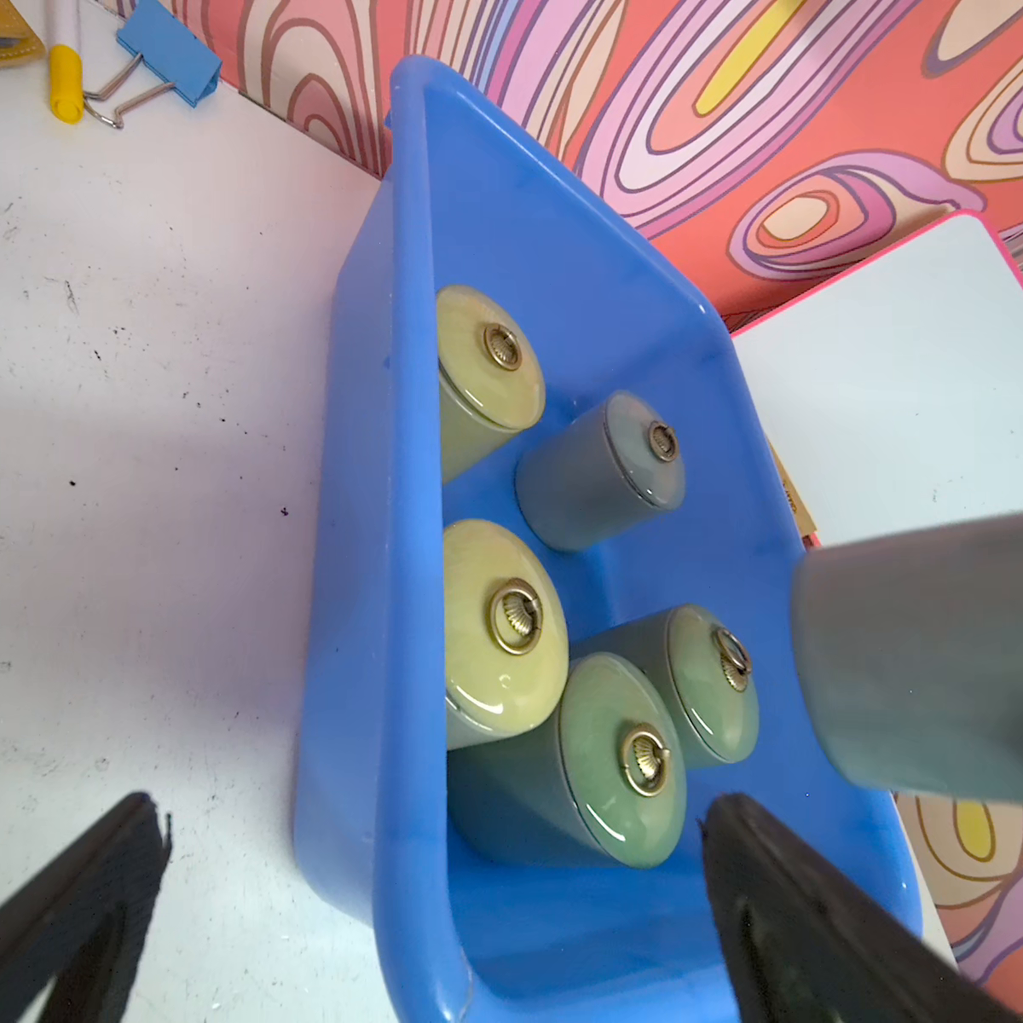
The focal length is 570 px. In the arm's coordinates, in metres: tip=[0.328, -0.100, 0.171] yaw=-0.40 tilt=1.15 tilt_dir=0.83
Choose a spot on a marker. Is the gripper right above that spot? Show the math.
Marker: pixel (73, 90)
Where the gripper would land: (162, 864)
Gap right in the picture ≈ -0.127 m
Gap up in the picture ≈ 0.318 m
Picture right, in the arm's axes = (cos(yaw), sin(yaw)) = (cos(-0.40), sin(-0.40)) = (0.921, -0.389)
Picture up, in the arm's axes = (-sin(yaw), cos(yaw)) = (0.389, 0.921)
Move = gap right × picture right + gap up × picture up = -0.127 × (0.921, -0.389) + 0.318 × (0.389, 0.921) = (0.007, 0.342) m
Goal = tip + move = (0.328, -0.100) + (0.007, 0.342) = (0.335, 0.242) m
Distance to move = √(0.007² + 0.342²) = 0.342 m
Lined up (within 0.02 m)? 0.342 ≥ 0.02, so no
